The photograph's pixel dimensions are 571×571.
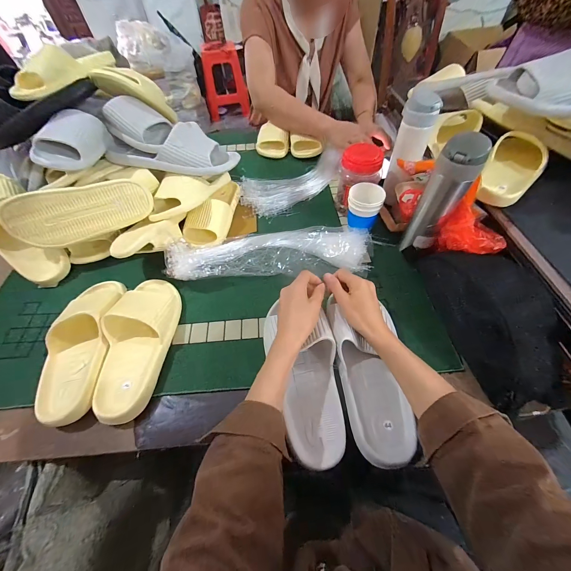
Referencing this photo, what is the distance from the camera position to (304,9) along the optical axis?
2.624 feet

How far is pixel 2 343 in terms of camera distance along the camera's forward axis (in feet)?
1.51

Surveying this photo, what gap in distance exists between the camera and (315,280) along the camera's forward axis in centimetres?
43.3

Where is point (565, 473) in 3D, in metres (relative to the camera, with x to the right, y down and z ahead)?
(0.986, 0.663, 0.911)

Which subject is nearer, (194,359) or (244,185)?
(194,359)

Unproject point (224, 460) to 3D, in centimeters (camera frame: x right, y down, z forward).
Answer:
(-6.3, 18.1, 26.7)

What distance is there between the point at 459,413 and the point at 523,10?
1.33 meters

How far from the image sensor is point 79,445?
408mm

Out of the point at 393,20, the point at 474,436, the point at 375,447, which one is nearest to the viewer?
the point at 474,436

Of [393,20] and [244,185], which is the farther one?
[393,20]

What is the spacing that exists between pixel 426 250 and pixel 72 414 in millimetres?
670

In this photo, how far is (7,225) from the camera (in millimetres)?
500

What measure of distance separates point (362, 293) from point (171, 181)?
18.38 inches

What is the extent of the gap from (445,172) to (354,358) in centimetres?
33.2

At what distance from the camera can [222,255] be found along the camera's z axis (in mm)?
533

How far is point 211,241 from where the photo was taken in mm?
587

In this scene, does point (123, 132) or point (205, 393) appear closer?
point (205, 393)

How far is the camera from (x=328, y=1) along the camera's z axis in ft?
2.65

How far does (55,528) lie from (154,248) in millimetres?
425

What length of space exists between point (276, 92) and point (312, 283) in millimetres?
690

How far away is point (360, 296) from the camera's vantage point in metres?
0.41

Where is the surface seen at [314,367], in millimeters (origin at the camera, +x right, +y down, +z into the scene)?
(45, 130, 409)

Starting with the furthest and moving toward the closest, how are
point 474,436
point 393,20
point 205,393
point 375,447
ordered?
point 393,20 > point 205,393 > point 375,447 > point 474,436
